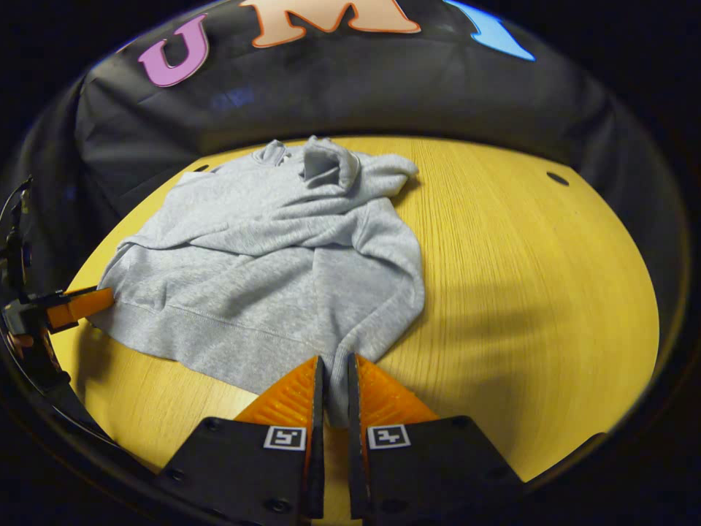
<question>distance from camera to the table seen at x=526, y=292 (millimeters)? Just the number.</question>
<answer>166</answer>
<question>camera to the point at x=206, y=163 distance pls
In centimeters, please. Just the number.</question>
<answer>53.1</answer>
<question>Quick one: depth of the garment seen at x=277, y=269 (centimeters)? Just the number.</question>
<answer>18.7</answer>
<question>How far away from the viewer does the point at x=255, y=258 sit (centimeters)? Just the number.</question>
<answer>21.1</answer>
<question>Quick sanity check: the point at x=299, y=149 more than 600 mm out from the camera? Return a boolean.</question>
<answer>False</answer>
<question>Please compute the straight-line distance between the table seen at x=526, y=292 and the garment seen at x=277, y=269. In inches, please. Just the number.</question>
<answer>8.7</answer>
